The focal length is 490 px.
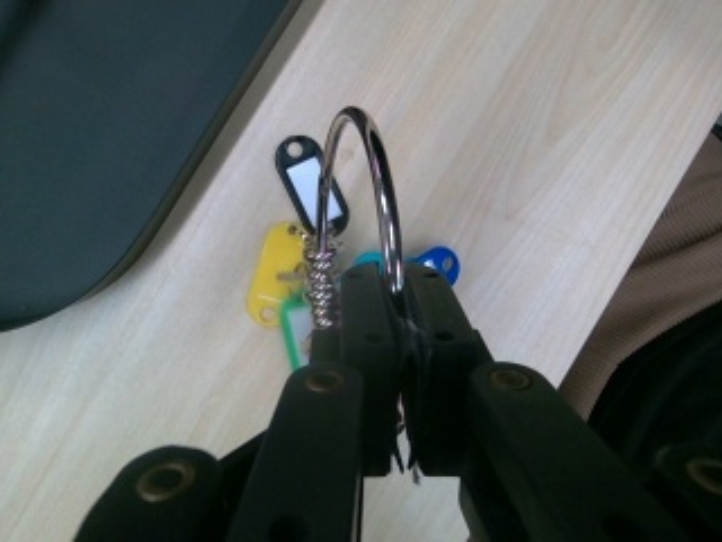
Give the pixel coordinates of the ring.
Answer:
(362,190)

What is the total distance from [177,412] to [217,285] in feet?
0.20

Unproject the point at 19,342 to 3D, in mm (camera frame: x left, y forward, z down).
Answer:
(145, 199, 30)

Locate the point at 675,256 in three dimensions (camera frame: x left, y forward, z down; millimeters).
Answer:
(-197, 313, -9)

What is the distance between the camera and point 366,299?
10.0 cm

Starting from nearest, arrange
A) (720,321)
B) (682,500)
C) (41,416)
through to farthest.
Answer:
(682,500) < (41,416) < (720,321)

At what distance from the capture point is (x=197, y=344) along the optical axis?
0.21 meters

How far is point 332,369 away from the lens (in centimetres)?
7.5

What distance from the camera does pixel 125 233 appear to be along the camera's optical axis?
203mm

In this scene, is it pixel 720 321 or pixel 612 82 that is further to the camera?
pixel 720 321

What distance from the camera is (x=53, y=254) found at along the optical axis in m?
0.20

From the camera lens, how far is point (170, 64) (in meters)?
0.20

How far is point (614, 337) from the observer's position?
312 millimetres

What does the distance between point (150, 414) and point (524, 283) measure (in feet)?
0.61

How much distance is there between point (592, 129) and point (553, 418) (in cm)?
21.6

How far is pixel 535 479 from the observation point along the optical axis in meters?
0.06

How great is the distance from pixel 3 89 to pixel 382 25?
0.527ft

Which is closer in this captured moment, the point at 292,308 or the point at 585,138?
the point at 292,308
